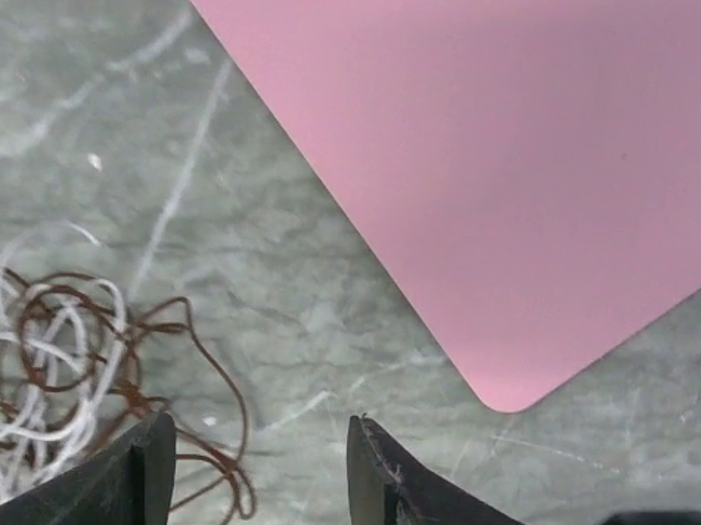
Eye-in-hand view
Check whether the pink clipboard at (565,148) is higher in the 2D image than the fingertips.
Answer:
yes
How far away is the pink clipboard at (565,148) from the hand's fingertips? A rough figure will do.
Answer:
approx 16 cm
